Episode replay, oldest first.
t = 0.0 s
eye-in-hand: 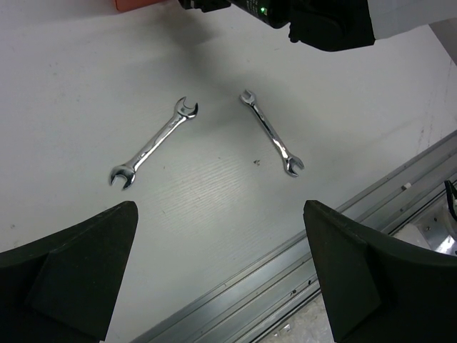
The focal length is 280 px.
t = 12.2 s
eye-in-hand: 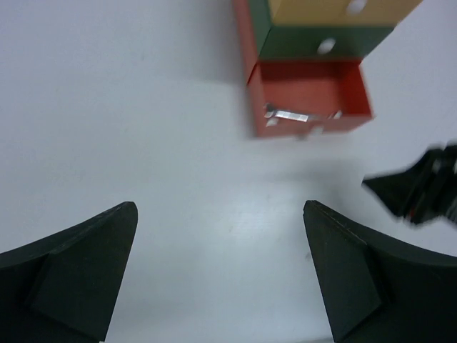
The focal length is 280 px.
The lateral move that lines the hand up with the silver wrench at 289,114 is 11.0 centimeters right.
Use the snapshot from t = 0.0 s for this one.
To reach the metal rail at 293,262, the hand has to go right.
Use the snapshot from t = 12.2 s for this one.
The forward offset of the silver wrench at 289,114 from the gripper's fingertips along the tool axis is 31.3 centimeters.
